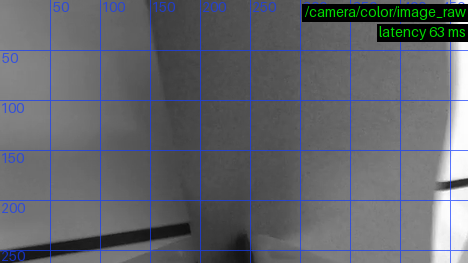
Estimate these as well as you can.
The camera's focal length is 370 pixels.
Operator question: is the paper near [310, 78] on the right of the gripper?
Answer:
Yes.
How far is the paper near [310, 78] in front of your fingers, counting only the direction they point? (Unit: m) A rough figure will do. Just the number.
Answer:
0.02
